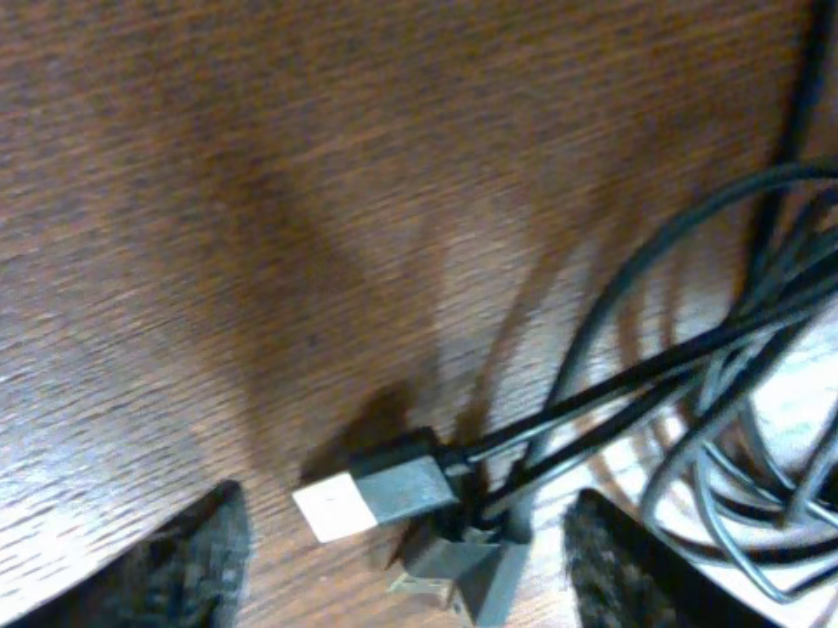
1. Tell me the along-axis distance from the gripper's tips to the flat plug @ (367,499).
About 0.3 in, forward only.
